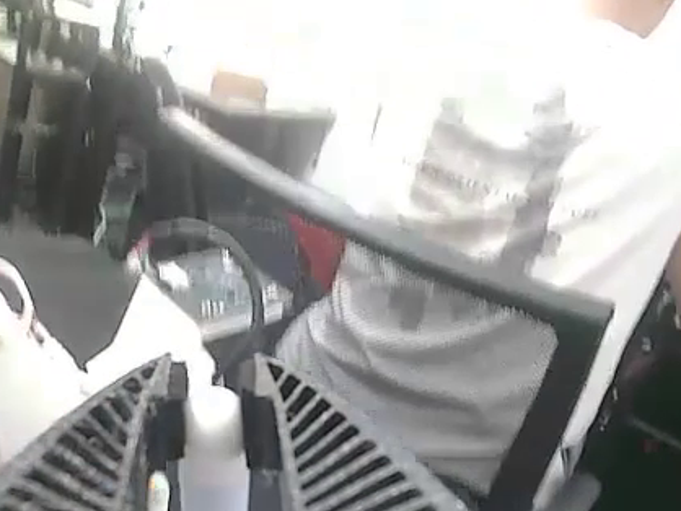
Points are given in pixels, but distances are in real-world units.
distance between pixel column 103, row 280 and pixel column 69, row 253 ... 0.067 m.
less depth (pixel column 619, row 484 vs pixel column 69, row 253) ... Pixel column 69, row 253.
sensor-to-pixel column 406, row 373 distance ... 0.771 m.
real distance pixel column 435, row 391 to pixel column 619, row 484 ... 0.991 m.
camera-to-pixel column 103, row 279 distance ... 0.735 m.
